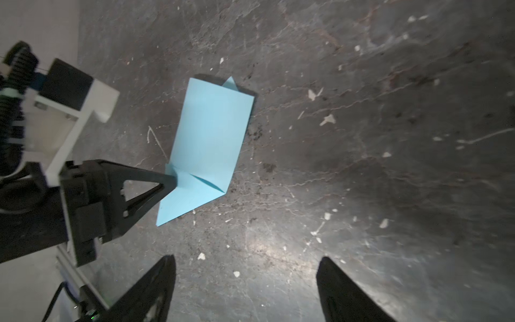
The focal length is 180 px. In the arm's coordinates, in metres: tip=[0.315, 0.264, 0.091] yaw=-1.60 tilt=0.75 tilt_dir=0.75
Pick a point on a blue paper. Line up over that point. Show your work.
Blue paper: at (215, 114)
Going straight down, the gripper lands at: (293, 225)
Offset right in the image ≈ -0.087 m
Offset up in the image ≈ 0.106 m
Image right, in the arm's axes = (cos(yaw), sin(yaw)) = (cos(-1.60), sin(-1.60)) = (-0.029, -1.000)
Image up, in the arm's axes = (-sin(yaw), cos(yaw)) = (1.000, -0.029)
Move = offset right × image right + offset up × image up = -0.087 × (-0.029, -1.000) + 0.106 × (1.000, -0.029) = (0.109, 0.084) m
Goal = tip + move = (0.315, 0.264) + (0.109, 0.084) = (0.424, 0.348) m
Distance to move = √(0.109² + 0.084²) = 0.138 m
Lined up to begin with (within 0.02 m)? 0.138 ≥ 0.02, so no
